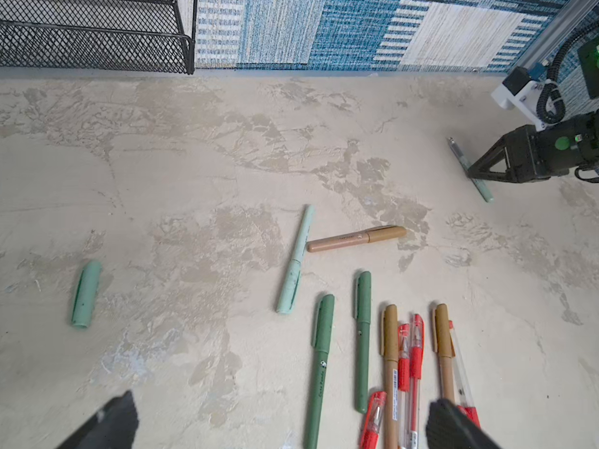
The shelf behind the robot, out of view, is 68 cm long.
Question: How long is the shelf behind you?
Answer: 68 cm

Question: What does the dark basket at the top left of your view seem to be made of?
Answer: Black metal mesh

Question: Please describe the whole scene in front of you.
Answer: Several pens in green, brown, red and pale mint lie on a mottled beige surface, with a separate green cap off to the left. A dark mesh basket and a blue and white woven material run along the top edge. At the upper right, a dark robotic gripper is over a slim pen-like object.

Question: Determine if the end effector, advanced 10 cm along its pointing direction, would still be short of the spot near (87, 294). Return a boolean.
Answer: True

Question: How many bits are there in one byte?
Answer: Eight bits

